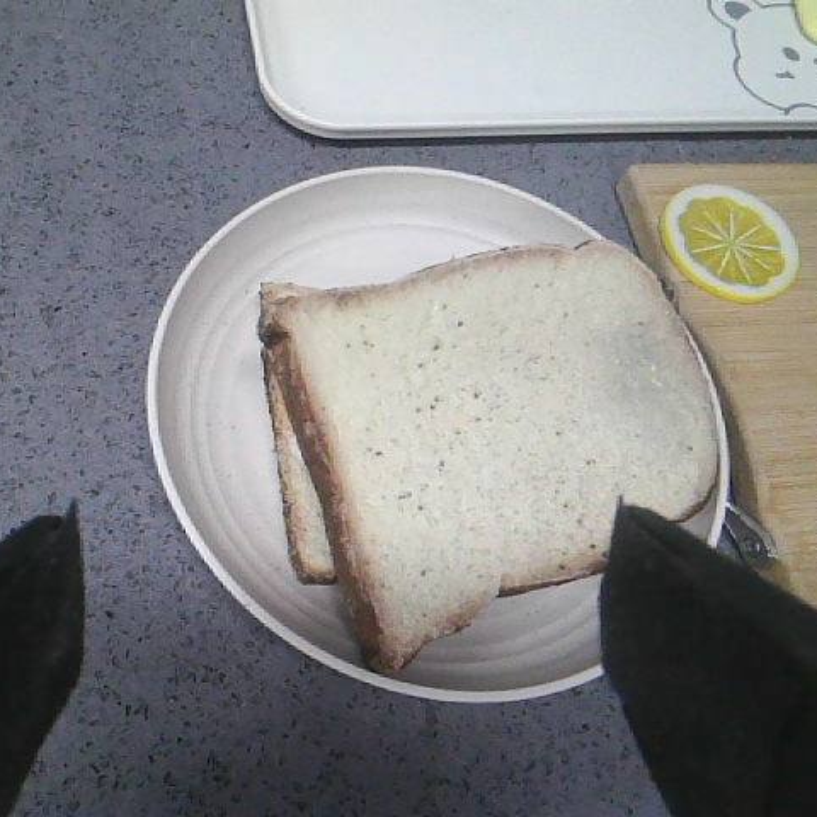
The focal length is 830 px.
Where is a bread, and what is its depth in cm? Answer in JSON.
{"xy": [480, 400], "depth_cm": 25.8}
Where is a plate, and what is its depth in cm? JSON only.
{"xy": [366, 225], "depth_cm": 33.6}
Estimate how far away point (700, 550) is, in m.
0.09
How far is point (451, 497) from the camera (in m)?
0.25
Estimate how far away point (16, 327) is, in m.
0.30
